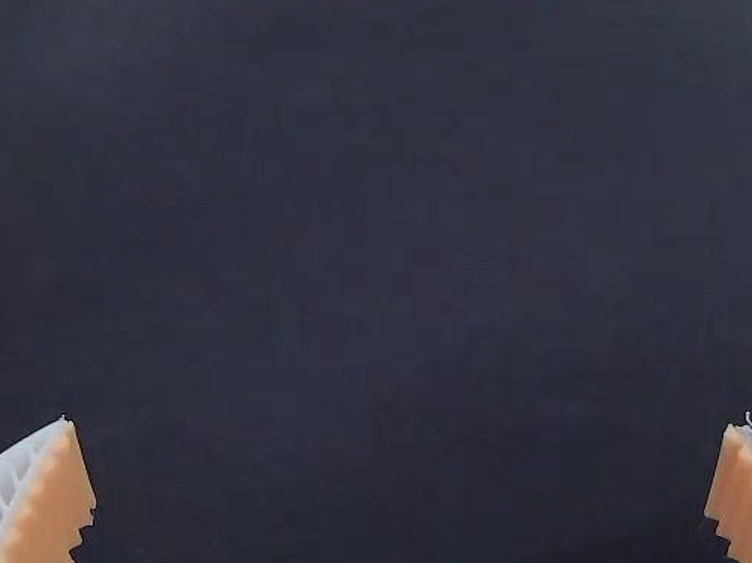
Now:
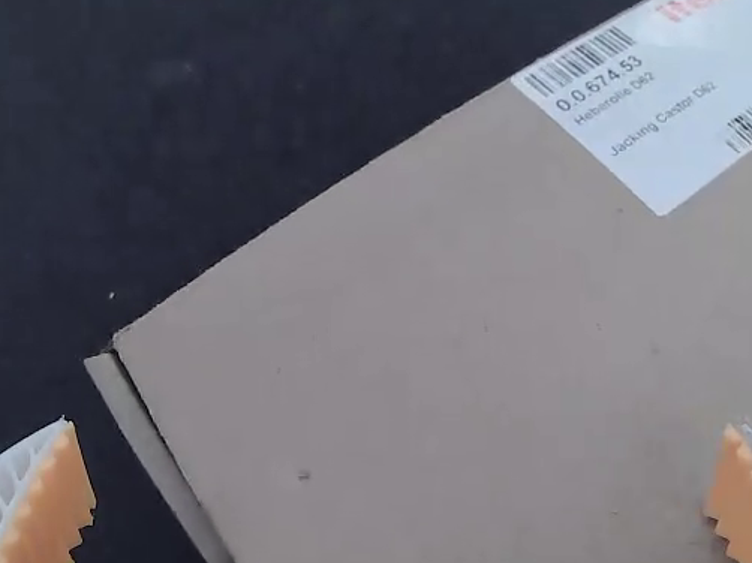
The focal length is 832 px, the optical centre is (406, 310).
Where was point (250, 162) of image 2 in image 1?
[612, 501]
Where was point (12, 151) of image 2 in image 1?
[414, 428]
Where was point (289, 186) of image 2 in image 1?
[637, 527]
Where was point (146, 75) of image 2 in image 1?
[540, 404]
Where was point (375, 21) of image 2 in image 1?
[715, 410]
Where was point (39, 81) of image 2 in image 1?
[445, 374]
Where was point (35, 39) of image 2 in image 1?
[442, 331]
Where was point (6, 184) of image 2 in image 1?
[406, 454]
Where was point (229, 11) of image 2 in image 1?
[612, 369]
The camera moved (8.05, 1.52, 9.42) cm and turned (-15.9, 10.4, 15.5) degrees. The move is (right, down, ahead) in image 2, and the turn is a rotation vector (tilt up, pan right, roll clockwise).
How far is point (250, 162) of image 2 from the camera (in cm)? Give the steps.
In image 1: (612, 501)
Lens distortion: too large to triangulate
Depth by eye ~ 25.6 cm
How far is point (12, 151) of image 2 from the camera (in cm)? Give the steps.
In image 1: (414, 428)
Lens distortion: too large to triangulate
Depth by eye ~ 26.0 cm
